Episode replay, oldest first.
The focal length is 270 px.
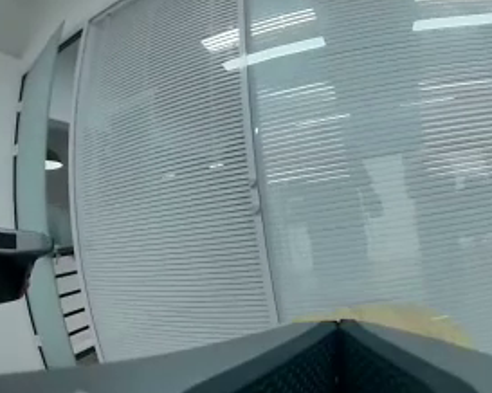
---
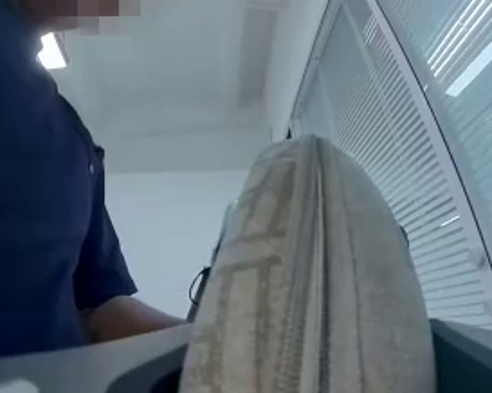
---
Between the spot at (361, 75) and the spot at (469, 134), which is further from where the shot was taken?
the spot at (361, 75)
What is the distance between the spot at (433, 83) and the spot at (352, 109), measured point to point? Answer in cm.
46.0 centimetres
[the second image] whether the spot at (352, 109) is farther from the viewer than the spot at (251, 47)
no
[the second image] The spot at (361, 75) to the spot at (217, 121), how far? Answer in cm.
238.9 centimetres
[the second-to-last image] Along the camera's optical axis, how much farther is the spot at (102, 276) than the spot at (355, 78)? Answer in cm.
57.2 centimetres
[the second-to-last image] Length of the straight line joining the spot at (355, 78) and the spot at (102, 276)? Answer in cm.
154.5 centimetres
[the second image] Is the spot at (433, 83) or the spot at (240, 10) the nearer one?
the spot at (433, 83)
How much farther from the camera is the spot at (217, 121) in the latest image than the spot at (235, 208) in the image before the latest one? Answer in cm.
200.0 centimetres
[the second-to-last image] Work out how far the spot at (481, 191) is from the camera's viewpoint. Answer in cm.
67.1 centimetres
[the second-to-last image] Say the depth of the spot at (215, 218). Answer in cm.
112.8 centimetres
